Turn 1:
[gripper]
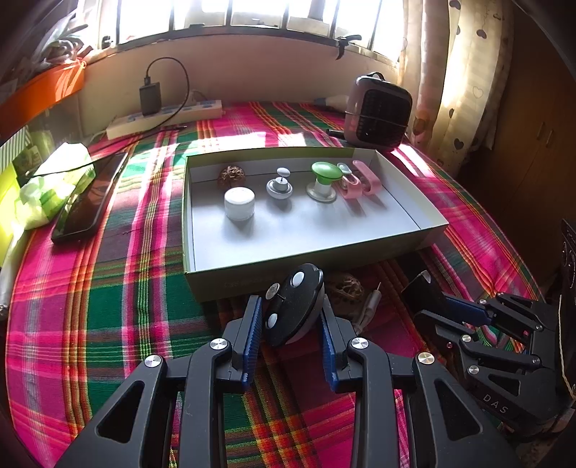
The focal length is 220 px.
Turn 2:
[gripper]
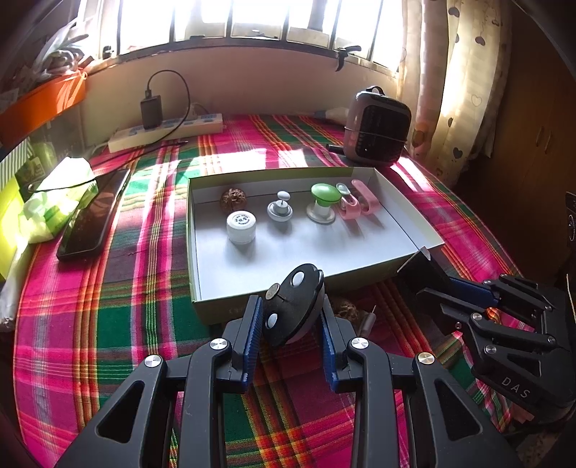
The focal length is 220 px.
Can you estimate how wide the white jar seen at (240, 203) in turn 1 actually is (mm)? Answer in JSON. {"value_mm": 27}
